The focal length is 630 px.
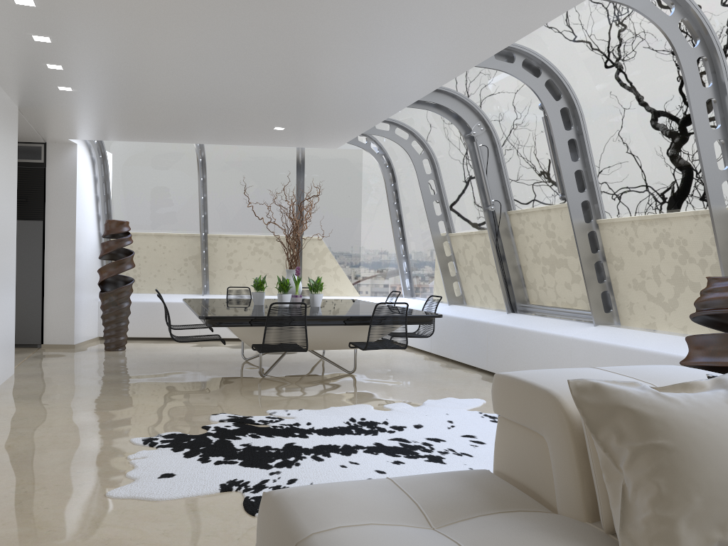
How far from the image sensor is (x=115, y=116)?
718 centimetres

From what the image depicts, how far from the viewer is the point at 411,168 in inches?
376

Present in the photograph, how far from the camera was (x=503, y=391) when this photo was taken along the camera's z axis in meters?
2.40

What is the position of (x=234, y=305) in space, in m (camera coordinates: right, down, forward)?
(-1.52, 0.38, 7.42)

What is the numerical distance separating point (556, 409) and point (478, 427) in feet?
9.59

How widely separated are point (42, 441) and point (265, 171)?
6422 mm

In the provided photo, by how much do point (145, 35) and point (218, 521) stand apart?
3435 mm

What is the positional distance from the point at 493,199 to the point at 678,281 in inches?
98.8

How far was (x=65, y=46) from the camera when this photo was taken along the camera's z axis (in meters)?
4.88

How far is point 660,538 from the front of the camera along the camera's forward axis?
5.31ft

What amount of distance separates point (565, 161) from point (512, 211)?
1.39 metres

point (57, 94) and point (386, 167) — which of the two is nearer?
point (57, 94)

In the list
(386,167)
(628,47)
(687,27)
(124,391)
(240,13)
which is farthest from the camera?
(386,167)

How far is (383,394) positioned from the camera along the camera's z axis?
618 centimetres

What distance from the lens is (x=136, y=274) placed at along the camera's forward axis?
10.3 metres

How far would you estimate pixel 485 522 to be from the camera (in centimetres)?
191

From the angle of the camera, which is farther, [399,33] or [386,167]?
[386,167]

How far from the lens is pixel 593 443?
1932 millimetres

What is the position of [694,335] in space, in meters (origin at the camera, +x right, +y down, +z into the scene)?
(1.96, 0.37, 3.74)

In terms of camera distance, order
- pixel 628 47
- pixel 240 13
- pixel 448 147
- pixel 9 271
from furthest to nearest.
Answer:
pixel 448 147
pixel 9 271
pixel 628 47
pixel 240 13

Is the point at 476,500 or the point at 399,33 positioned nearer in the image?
the point at 476,500

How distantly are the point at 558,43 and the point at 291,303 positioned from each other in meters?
3.22

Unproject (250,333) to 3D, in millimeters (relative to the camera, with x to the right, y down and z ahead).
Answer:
(-1145, 614, 6369)
